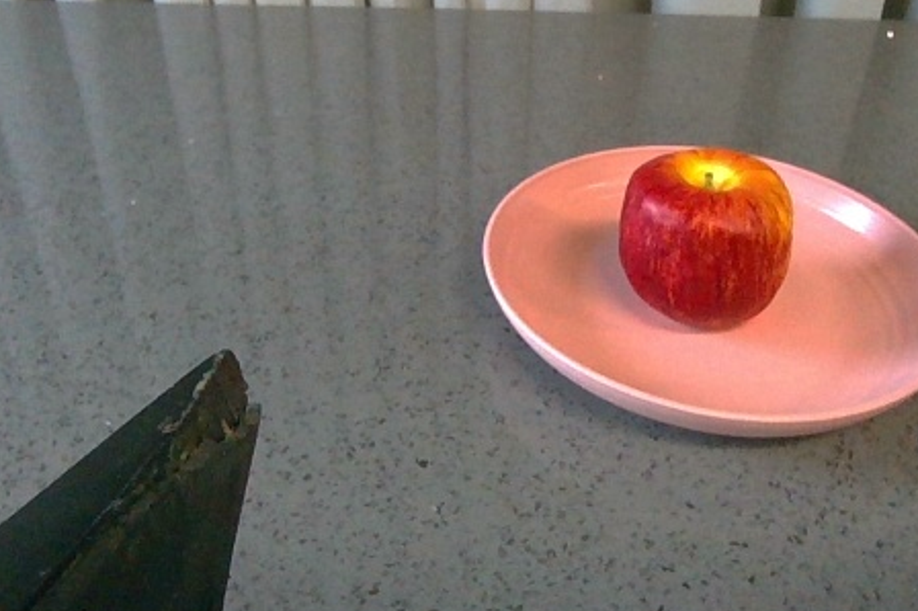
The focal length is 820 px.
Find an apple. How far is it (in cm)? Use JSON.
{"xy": [707, 236], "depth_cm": 30.2}
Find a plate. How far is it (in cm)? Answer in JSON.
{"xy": [871, 343], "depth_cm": 32.8}
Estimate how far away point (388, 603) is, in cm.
23.4
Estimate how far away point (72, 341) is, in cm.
33.2
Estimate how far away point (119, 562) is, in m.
0.071
